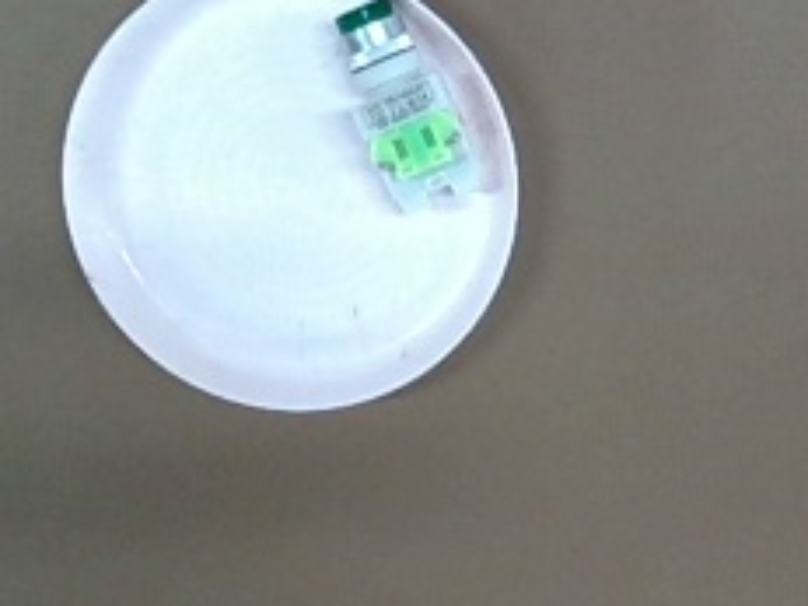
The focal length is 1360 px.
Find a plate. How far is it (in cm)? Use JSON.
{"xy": [246, 250], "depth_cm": 56.5}
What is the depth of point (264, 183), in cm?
56.0
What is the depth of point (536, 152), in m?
0.558
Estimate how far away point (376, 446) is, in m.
0.585
